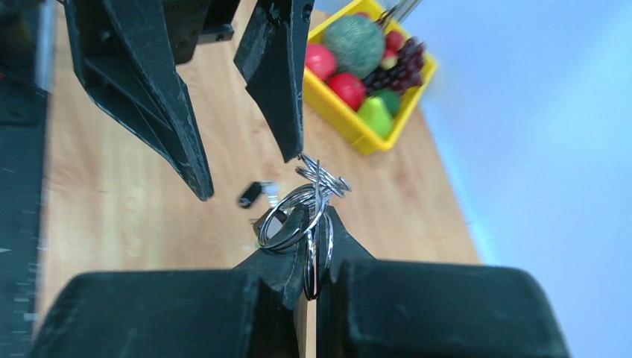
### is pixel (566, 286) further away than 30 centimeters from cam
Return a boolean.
True

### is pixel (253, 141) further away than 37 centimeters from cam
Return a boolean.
True

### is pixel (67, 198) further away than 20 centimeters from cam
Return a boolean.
True

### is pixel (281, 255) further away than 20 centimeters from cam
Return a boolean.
False

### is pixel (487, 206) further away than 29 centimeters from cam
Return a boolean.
True

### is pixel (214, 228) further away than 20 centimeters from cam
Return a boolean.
True

